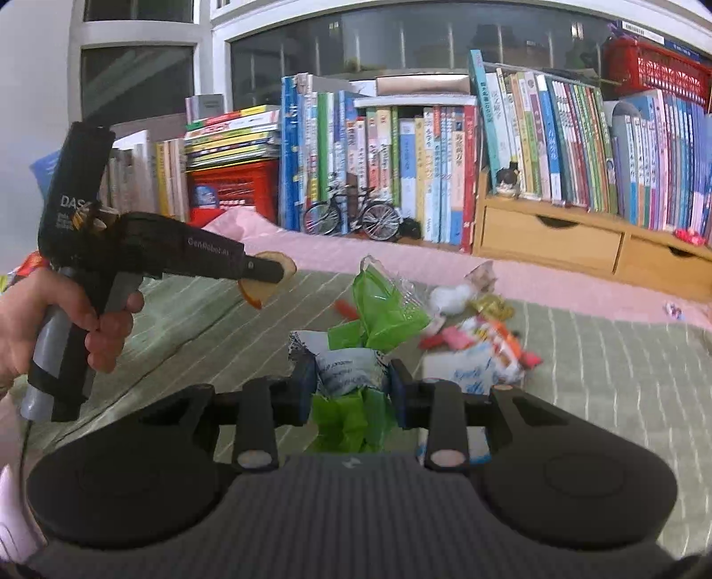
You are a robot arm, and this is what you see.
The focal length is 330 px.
Work out how far pixel [433, 328] is from pixel [178, 489]. Give it in millimetres. Answer in JSON.

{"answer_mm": 282}

what depth is pixel [554, 368] at
Give it in millimetres. Answer in JSON.

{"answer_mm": 244}

Looking at this photo, what's the depth of pixel [248, 246] in millimetres? Answer in JSON.

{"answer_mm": 553}

I need to know: is pixel [393, 21] nearer the camera than pixel [178, 489] is? Answer in JSON.

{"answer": false}

From where this photo was taken, how far away is pixel [433, 328] in millimetres? Answer in JSON.

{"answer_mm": 303}

What distance is there between pixel [347, 348] and pixel [393, 21] in millimetres? Answer in JSON.

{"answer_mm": 824}

Tell me the distance from the viewpoint to pixel [344, 253]. Give it in millimetres. Answer in JSON.

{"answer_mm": 505}

What's the camera's distance to pixel [347, 348] in millimetres? Answer in JSON.

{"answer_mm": 147}

